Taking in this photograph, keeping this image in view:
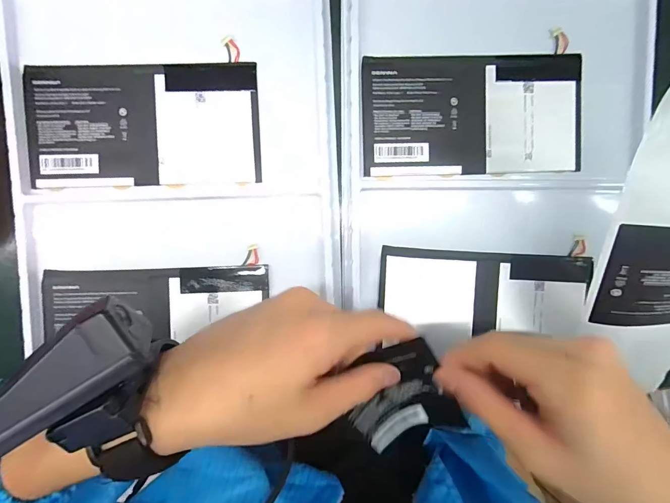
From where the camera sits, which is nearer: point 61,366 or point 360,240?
point 61,366

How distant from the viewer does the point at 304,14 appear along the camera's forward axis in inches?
10.68

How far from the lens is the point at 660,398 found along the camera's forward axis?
72.1cm

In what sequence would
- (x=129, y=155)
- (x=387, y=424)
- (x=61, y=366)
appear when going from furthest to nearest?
(x=129, y=155) > (x=387, y=424) > (x=61, y=366)

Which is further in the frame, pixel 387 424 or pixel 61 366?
pixel 387 424

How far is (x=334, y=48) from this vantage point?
0.28 meters

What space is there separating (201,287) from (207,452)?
4.95 inches

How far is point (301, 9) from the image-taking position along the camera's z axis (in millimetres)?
271

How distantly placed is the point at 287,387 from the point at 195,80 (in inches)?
9.45

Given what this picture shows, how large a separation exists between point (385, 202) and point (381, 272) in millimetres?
57

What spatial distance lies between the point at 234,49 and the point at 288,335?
0.23 metres

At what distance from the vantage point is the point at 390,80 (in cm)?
27.7

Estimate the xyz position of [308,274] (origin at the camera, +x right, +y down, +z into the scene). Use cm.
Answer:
(-2.2, 1.9, 28.8)

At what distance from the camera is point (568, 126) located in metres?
0.28

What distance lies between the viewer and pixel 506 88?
0.28m

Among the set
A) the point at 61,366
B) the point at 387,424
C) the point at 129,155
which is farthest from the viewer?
the point at 129,155

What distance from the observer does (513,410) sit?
0.19 metres

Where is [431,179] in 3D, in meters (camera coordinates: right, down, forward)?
(0.077, -0.058, 0.283)

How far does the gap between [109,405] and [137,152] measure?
0.645 feet

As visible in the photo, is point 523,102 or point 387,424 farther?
point 523,102

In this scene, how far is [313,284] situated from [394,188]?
10.1 centimetres

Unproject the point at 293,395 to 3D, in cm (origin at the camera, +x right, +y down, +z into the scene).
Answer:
(-2.1, 7.3, 17.9)

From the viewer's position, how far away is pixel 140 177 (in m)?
0.28
